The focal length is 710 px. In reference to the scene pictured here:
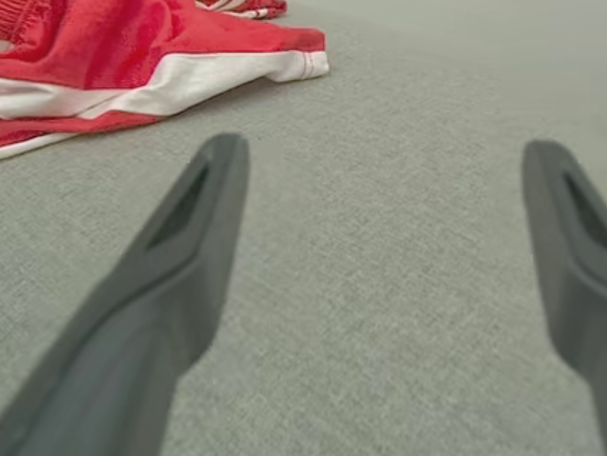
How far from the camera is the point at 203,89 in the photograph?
381mm

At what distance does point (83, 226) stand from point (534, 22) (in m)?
0.57

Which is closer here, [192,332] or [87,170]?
[192,332]

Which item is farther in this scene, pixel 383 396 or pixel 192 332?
pixel 383 396

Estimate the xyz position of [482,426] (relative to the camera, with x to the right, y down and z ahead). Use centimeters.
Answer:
(5.4, 5.9, 21.5)

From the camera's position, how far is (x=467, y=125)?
362 mm

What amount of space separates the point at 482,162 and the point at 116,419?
28.0 cm

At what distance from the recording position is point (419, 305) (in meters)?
0.26

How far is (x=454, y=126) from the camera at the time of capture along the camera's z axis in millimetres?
360

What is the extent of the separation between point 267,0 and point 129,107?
20.0 cm

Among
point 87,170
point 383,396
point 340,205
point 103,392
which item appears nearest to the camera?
point 103,392

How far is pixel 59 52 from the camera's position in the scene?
36.6cm

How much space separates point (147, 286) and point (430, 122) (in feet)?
0.99

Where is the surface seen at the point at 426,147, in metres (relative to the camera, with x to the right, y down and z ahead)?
(0.061, -0.040, 0.342)

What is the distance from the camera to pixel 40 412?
0.07m

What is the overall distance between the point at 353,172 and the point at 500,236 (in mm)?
80

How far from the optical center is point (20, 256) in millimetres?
309

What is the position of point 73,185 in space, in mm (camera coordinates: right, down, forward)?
(-108, -22, 346)

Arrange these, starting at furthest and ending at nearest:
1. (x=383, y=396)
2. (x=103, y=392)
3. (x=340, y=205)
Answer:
(x=340, y=205) → (x=383, y=396) → (x=103, y=392)

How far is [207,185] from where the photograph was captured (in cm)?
9.8

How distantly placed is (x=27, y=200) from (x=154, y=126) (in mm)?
76

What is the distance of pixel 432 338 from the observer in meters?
0.24

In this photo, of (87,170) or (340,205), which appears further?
(87,170)
